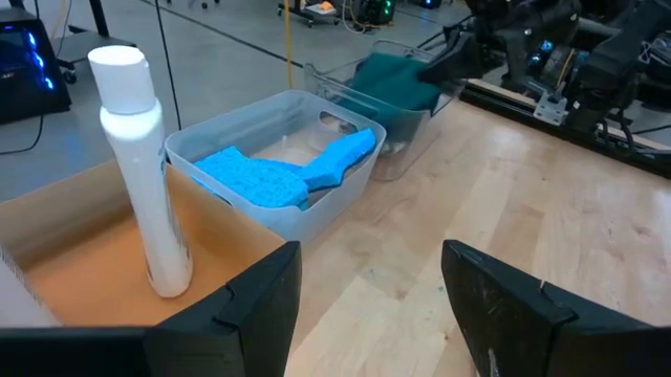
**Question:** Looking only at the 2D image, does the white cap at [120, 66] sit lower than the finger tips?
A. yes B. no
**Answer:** B

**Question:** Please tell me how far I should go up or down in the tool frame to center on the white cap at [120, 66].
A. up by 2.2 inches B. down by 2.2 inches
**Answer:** A

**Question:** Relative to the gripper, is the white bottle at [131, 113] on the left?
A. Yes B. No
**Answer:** A

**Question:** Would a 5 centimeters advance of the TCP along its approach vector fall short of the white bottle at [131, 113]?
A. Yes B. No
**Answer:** A

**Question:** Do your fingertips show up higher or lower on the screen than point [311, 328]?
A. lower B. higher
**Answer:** B

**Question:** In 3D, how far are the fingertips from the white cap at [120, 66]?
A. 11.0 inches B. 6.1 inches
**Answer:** B

